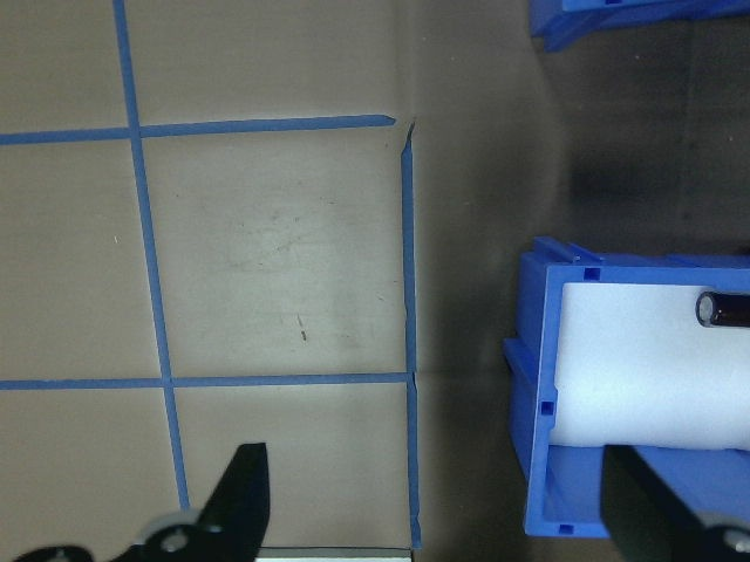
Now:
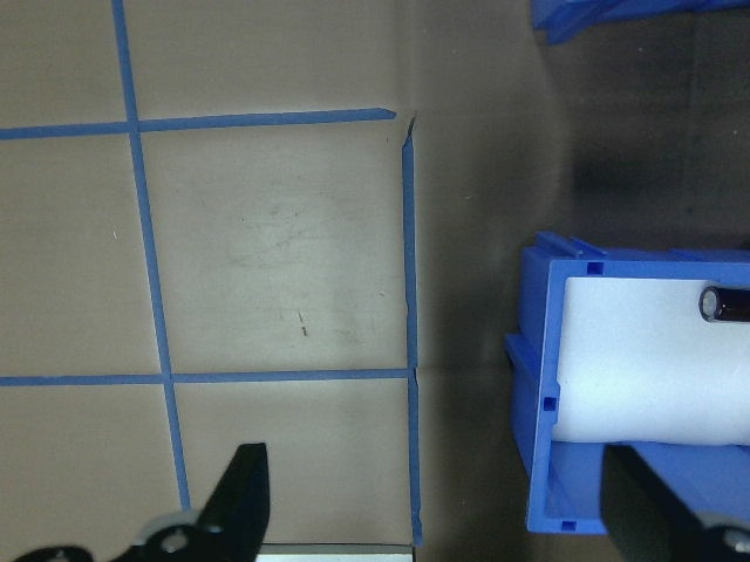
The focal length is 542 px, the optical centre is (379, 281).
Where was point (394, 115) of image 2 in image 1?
[393, 121]
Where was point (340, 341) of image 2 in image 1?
[339, 345]
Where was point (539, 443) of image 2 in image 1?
[537, 446]
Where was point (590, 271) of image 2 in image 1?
[587, 276]
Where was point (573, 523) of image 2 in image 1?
[571, 527]
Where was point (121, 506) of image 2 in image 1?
[120, 510]
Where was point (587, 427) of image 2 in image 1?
[585, 431]
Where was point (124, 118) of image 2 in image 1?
[126, 124]
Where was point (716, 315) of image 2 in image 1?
[712, 320]
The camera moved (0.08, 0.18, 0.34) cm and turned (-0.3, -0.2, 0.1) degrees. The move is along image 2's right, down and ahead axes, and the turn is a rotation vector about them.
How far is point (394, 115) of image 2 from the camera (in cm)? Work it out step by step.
Match in image 1: (393, 121)
Lens distortion: small
With the camera's turn undone = (393, 121) rotated by (0.3, 0.2, -0.1) degrees = (395, 118)
Parallax in y = 118 − 115 = 3 px, too small to triangulate
Estimated depth ≈ 46.6 cm
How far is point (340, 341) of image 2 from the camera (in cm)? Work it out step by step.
Match in image 1: (339, 345)
Lens distortion: small
With the camera's turn undone = (339, 345) rotated by (0.3, 0.2, -0.1) degrees = (341, 342)
Parallax in x = 341 − 340 = 1 px, too small to triangulate
Estimated depth ≈ 51.6 cm
